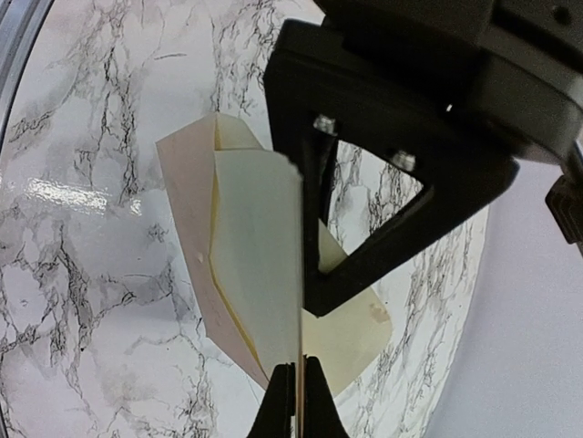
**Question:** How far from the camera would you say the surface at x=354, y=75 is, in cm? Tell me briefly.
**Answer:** In camera coordinates, the surface at x=354, y=75 has a depth of 6.4 centimeters.

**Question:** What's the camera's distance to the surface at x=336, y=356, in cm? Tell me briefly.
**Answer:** In camera coordinates, the surface at x=336, y=356 has a depth of 10.7 centimeters.

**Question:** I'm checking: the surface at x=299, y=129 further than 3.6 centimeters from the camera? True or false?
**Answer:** True.

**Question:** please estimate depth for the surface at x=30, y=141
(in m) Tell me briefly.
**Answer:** The surface at x=30, y=141 lies at roughly 0.185 meters from the camera.

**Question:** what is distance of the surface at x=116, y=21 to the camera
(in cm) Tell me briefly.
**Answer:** The depth of the surface at x=116, y=21 is 20.4 centimeters.

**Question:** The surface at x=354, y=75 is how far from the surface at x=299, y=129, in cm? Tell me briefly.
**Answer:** As the crow flies, the surface at x=299, y=129 to the surface at x=354, y=75 is 2.0 centimeters.

